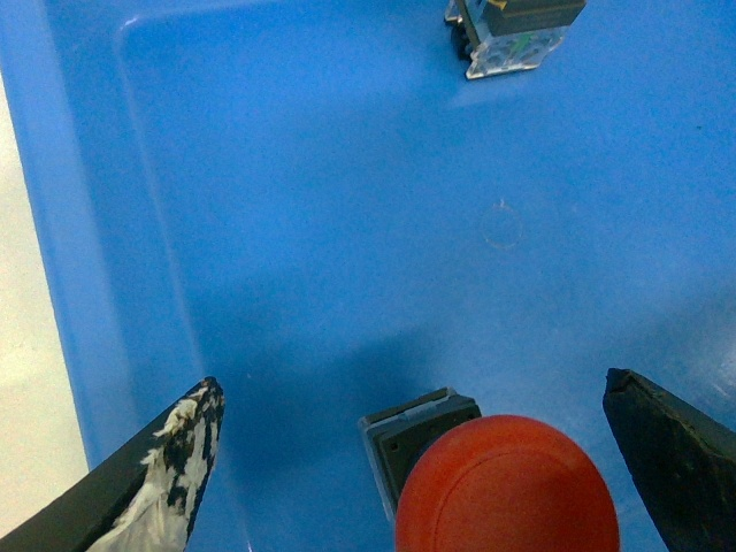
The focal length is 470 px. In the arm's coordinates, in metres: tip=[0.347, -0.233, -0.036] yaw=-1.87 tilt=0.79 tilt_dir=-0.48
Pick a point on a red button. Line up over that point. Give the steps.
Red button: at (506, 484)
Going straight down, the gripper lands at: (383, 397)
Error right in the image ≈ 0.007 m
Error up in the image ≈ -0.015 m
Image right, in the arm's axes = (cos(yaw), sin(yaw)) = (cos(-1.87), sin(-1.87)) = (-0.295, -0.956)
Image up, in the arm's axes = (-sin(yaw), cos(yaw)) = (0.956, -0.295)
Move = error right * image right + error up * image up = 0.007 * (-0.295, -0.956) + (-0.015) * (0.956, -0.295) = (-0.016, -0.002) m
Goal = tip + move = (0.347, -0.233) + (-0.016, -0.002) = (0.331, -0.235) m
Length of the move = sqrt((-0.016)^2 + (-0.002)^2) = 0.016 m
Lined up to begin with (within 0.02 m)? 0.016 < 0.02, so yes
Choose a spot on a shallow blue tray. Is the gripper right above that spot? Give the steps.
Shallow blue tray: at (289, 230)
Going straight down, the gripper lands at: (383, 397)
Error right in the image ≈ -0.030 m
Error up in the image ≈ 0.054 m
Image right, in the arm's axes = (cos(yaw), sin(yaw)) = (cos(-1.87), sin(-1.87)) = (-0.295, -0.956)
Image up, in the arm's axes = (-sin(yaw), cos(yaw)) = (0.956, -0.295)
Move = error right * image right + error up * image up = -0.030 * (-0.295, -0.956) + 0.054 * (0.956, -0.295) = (0.060, 0.013) m
Goal = tip + move = (0.347, -0.233) + (0.060, 0.013) = (0.407, -0.220) m
Length of the move = sqrt(0.060^2 + 0.013^2) = 0.061 m
Lined up (within 0.02 m)? 0.061 >= 0.02, so no
